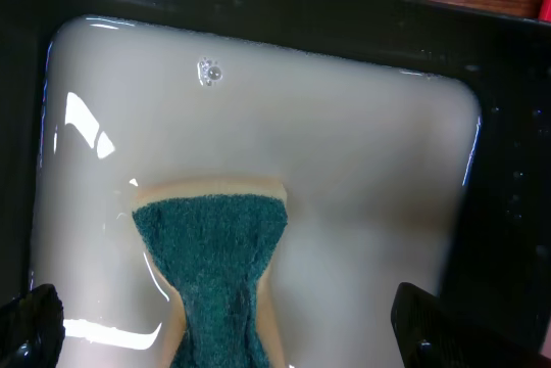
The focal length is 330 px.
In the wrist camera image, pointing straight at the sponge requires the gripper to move up.
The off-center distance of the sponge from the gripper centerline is five millimetres to the left.
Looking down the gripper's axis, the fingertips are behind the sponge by twenty-one millimetres.
